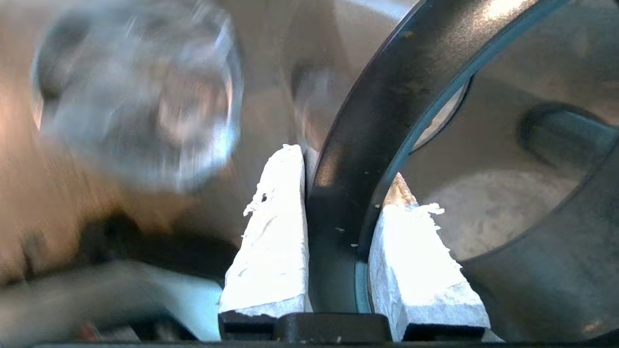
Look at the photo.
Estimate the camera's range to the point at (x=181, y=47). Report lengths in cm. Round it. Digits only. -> 36
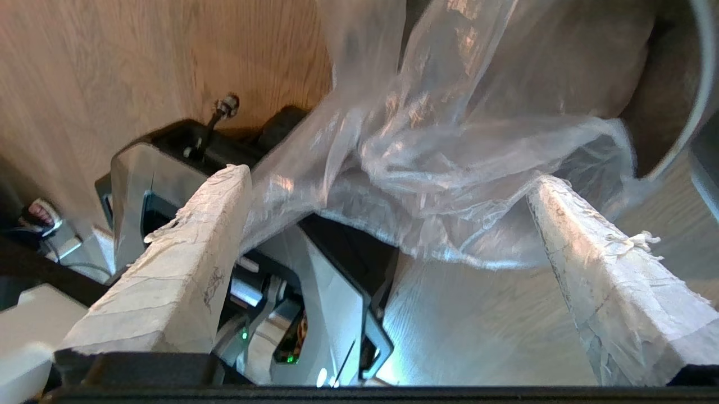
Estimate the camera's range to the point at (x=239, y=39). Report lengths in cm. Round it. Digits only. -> 60
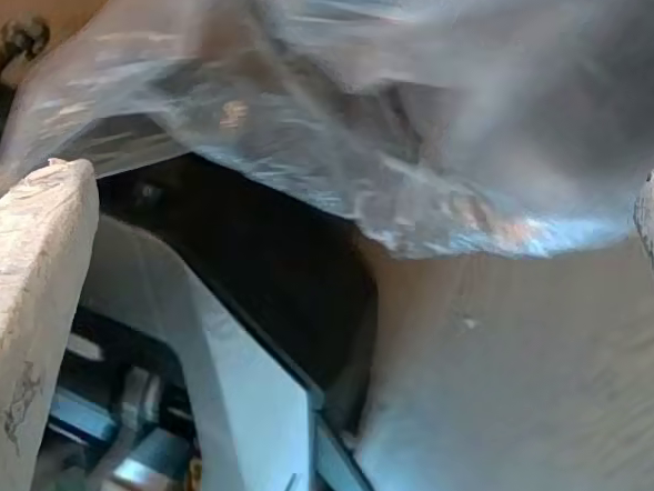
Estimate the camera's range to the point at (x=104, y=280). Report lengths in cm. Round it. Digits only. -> 46
